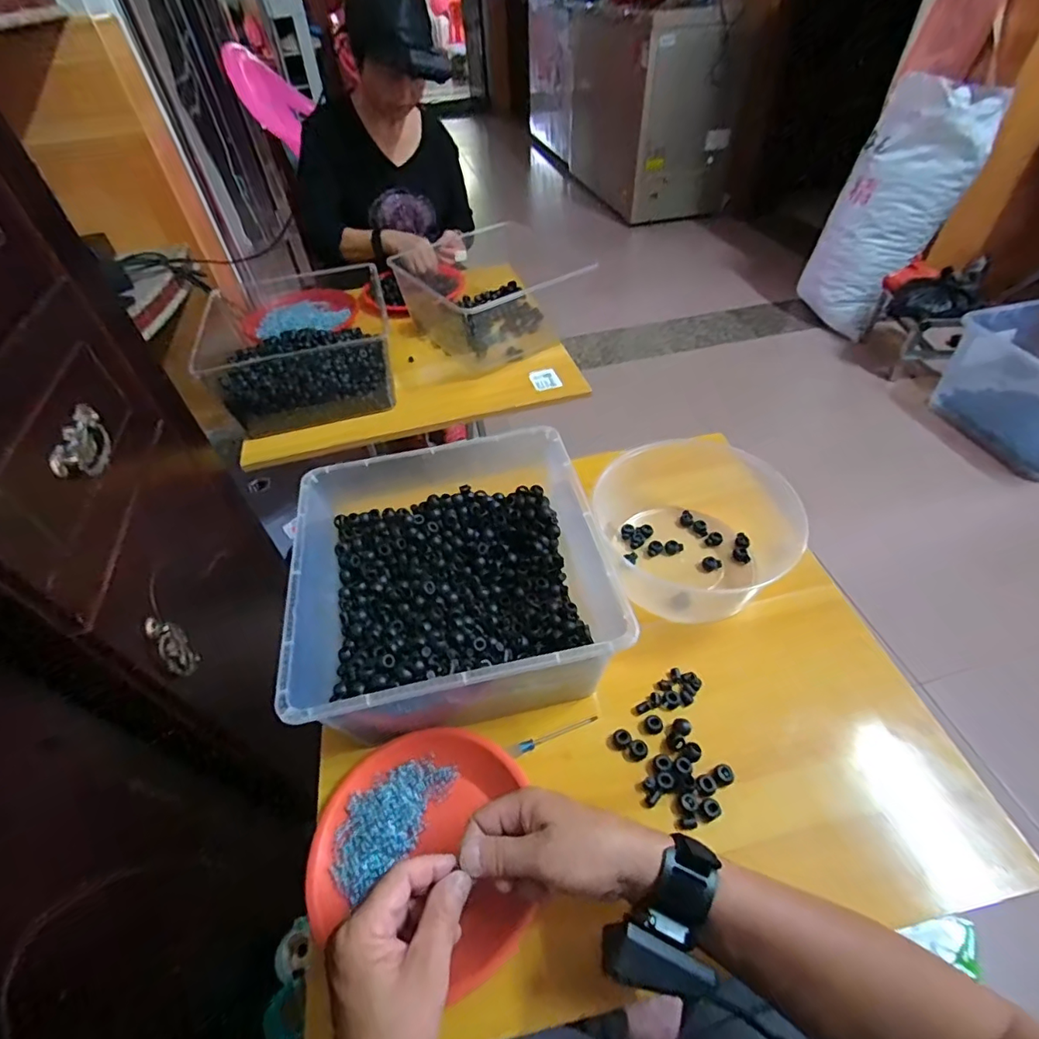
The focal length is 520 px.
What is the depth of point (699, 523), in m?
0.609
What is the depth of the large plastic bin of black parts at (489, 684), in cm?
57.5
